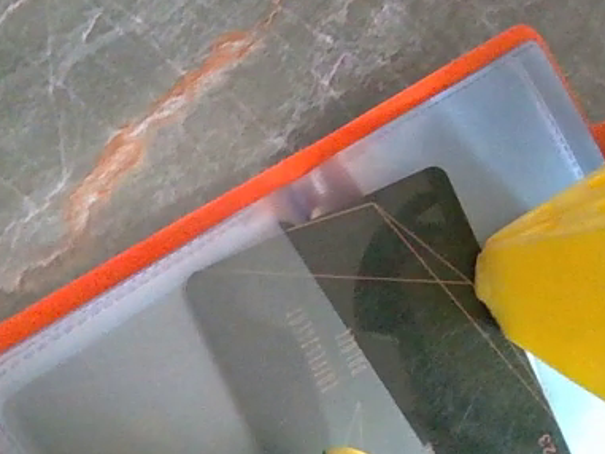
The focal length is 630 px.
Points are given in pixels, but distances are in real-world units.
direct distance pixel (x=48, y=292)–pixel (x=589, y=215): 0.09 m.
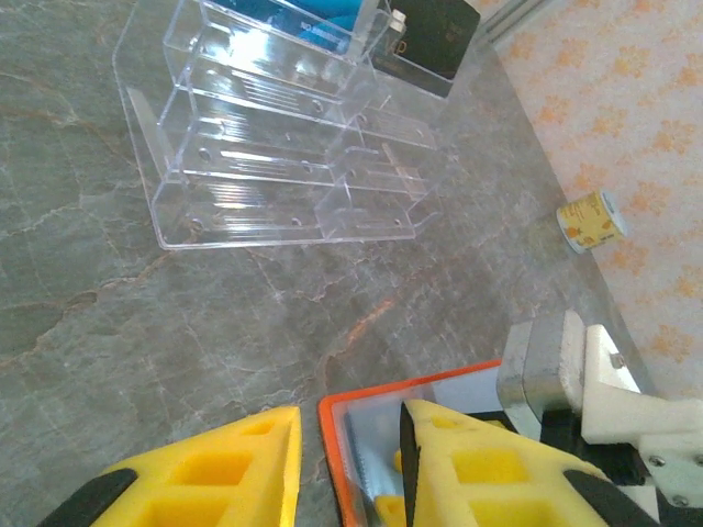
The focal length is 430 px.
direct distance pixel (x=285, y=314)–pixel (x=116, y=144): 0.11 m.
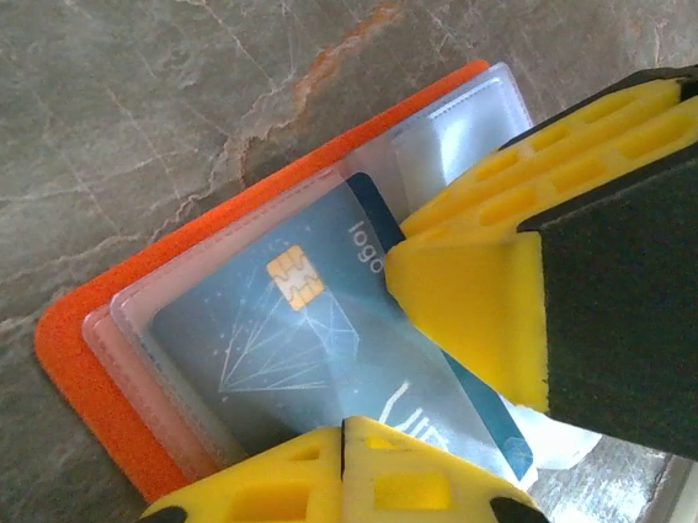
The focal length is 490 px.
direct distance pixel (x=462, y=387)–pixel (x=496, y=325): 0.04 m.
